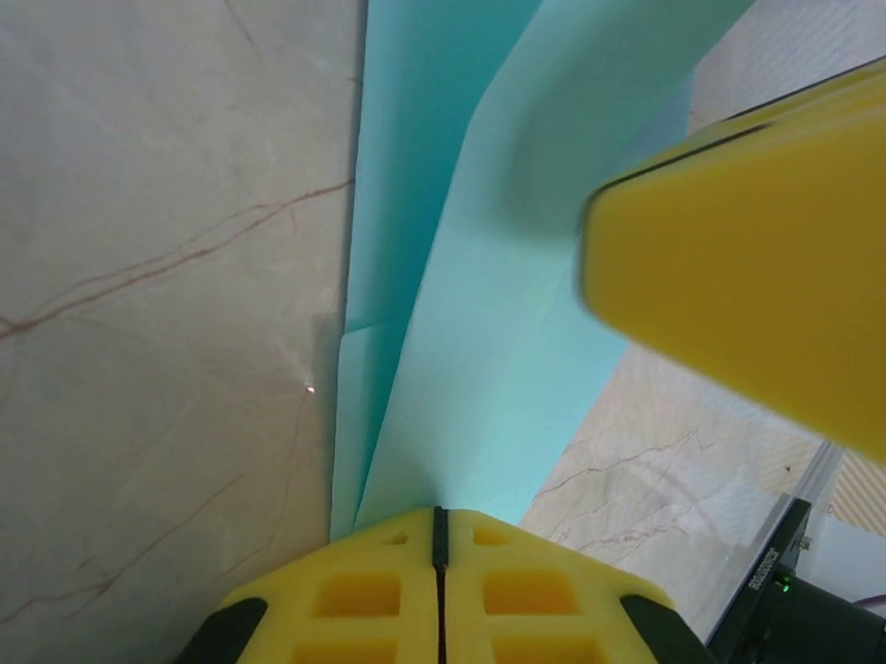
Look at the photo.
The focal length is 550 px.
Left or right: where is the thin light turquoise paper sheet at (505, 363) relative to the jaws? Right.
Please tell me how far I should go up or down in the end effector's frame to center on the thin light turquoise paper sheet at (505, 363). Up: 1.0 inches.
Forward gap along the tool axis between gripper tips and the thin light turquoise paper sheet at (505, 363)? Approximately 0.7 inches.
